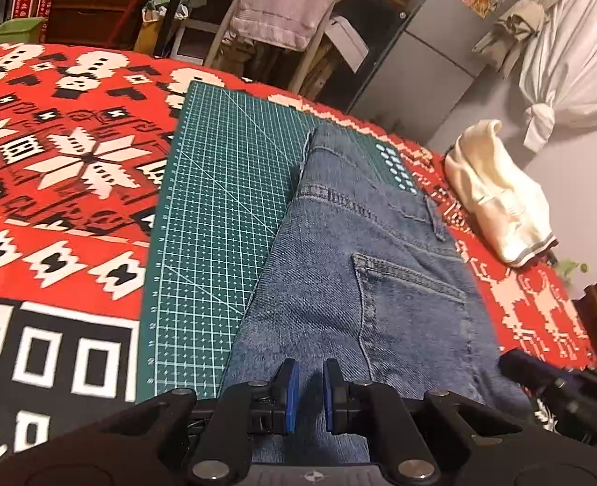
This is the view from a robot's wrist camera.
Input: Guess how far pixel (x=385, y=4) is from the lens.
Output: I'd estimate 1293mm.
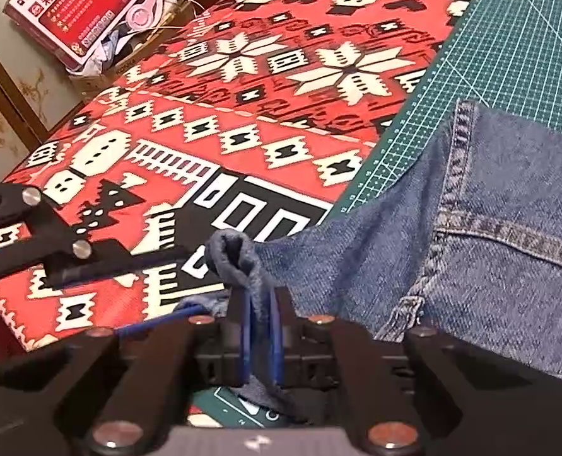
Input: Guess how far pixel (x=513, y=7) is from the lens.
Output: I'd estimate 363mm.
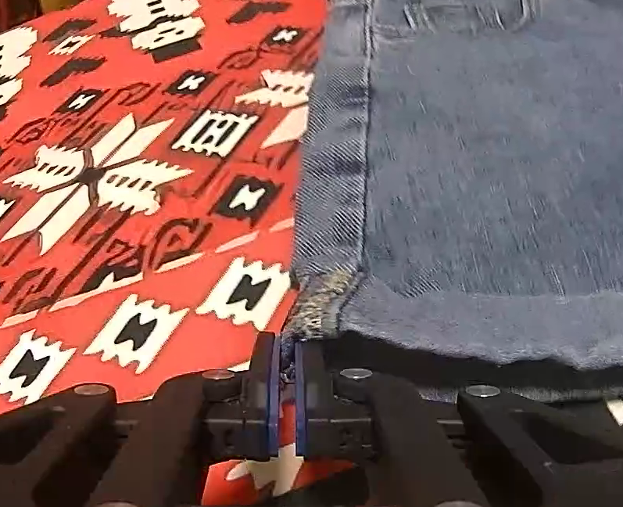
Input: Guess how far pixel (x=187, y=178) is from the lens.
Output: I'd estimate 265mm.
